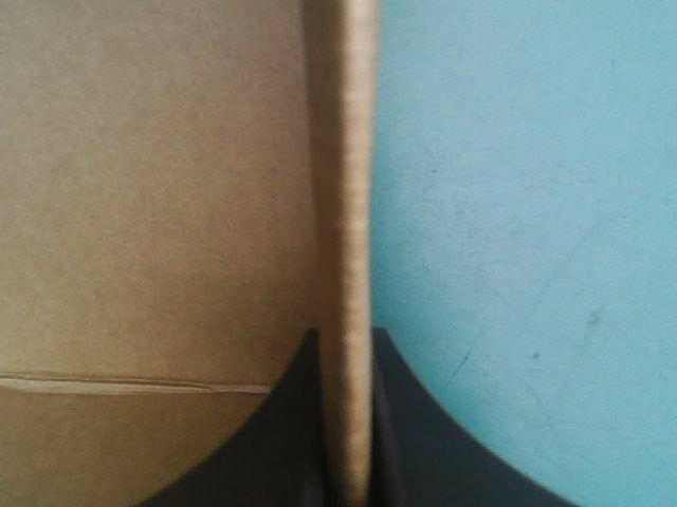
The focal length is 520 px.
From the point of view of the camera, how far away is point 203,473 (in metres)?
0.066

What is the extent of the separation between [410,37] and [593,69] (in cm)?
10.5

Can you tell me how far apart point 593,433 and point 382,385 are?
0.247 meters

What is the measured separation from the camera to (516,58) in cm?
30.2

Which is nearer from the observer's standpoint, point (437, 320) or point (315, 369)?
point (315, 369)

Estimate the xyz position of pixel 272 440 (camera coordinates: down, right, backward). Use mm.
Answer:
(30, -9, -75)

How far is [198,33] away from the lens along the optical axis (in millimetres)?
156

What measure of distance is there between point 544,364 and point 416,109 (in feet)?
0.525

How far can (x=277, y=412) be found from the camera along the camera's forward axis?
0.083m

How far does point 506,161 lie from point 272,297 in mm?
181

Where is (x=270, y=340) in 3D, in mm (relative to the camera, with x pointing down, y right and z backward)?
(38, -23, -179)

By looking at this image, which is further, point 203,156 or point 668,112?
point 668,112

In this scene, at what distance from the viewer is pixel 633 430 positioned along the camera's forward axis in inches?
11.12

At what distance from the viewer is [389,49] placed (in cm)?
30.8

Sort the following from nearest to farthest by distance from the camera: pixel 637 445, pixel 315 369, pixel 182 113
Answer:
1. pixel 315 369
2. pixel 182 113
3. pixel 637 445

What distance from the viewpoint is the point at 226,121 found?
0.162m

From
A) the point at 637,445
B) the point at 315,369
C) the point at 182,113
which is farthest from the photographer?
the point at 637,445

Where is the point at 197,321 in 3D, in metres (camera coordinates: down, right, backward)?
(0.032, -0.048, -0.179)

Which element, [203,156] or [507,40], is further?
[507,40]

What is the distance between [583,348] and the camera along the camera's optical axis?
287mm

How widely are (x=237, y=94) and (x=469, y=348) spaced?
199 millimetres

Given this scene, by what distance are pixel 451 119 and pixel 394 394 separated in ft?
0.781

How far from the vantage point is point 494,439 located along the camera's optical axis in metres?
0.287
